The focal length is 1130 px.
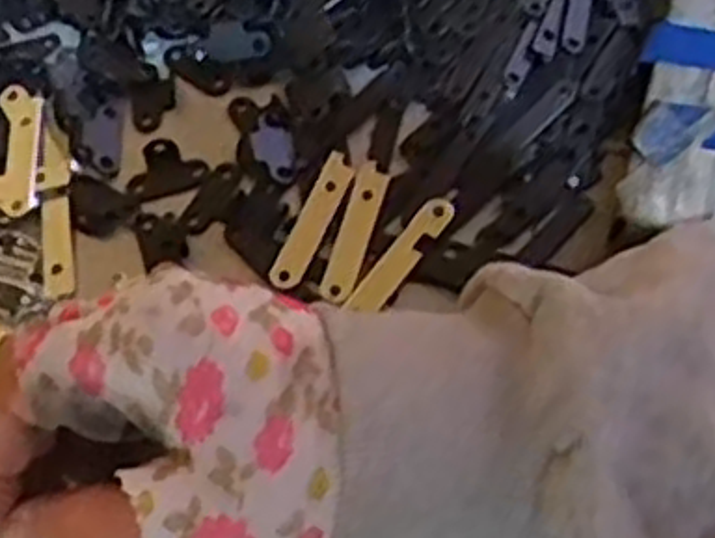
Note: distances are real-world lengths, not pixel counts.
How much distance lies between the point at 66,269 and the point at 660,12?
22.9cm

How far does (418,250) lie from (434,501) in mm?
117

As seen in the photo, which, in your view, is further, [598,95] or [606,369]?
[598,95]

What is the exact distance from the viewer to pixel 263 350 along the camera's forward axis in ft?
0.878

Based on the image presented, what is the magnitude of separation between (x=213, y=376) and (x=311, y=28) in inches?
7.40

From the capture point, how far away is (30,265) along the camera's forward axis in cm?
38.0

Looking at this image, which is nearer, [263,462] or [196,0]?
[263,462]

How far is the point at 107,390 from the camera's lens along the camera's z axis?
0.266 meters

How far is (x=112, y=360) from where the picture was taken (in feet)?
0.869

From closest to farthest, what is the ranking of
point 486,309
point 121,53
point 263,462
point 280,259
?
1. point 263,462
2. point 486,309
3. point 280,259
4. point 121,53

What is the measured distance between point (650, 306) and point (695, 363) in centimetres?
1.8

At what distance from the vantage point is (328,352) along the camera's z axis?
27.7 centimetres

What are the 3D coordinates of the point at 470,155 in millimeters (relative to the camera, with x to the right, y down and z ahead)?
(39, -39, 390)

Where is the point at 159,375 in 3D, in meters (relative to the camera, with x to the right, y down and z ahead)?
(-0.046, 0.025, 0.264)

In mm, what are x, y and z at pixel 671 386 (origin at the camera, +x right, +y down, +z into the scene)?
(76, 28, 275)

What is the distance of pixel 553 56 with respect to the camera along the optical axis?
1.322 feet

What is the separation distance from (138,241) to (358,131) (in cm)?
8.6

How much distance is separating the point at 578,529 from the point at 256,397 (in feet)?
0.272

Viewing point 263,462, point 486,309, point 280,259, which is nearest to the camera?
point 263,462

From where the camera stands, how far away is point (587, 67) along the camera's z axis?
15.82 inches

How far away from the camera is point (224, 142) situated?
0.400 meters

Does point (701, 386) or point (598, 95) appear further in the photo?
point (598, 95)

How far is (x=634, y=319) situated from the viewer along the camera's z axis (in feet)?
0.897
